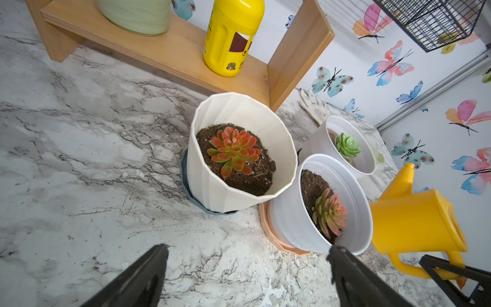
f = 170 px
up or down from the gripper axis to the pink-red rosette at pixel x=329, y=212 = down
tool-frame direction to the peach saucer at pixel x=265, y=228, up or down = down
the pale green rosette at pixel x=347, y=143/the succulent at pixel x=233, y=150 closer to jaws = the succulent
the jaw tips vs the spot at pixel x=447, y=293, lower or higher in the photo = higher
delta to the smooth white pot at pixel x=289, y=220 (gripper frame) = 5.6 cm to the right / 8.8 cm down / 10.8 cm forward
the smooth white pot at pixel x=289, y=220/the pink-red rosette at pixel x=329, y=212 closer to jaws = the smooth white pot
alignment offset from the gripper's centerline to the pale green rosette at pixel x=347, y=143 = 19.7 cm to the right / 4.5 cm down
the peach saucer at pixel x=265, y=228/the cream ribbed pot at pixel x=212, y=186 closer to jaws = the cream ribbed pot
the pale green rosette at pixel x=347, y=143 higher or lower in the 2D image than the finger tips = higher
